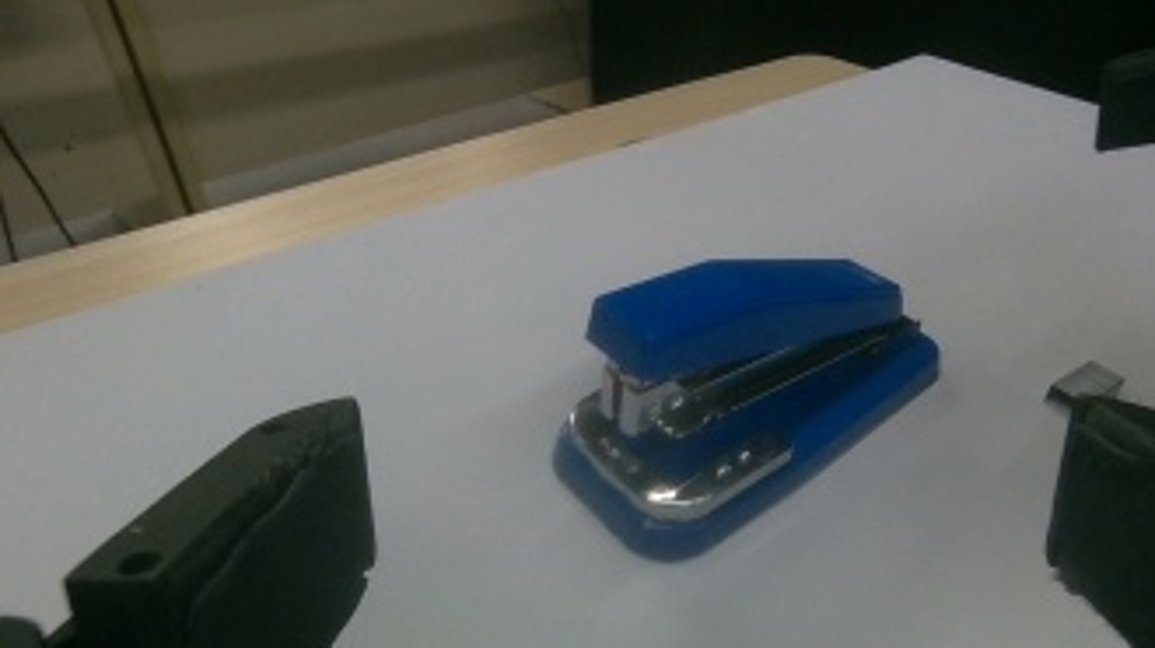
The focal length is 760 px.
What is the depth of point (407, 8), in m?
1.413
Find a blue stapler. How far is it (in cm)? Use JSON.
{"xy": [768, 352], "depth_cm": 20.7}
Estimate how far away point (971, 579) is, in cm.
19.7
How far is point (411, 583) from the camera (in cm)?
19.2
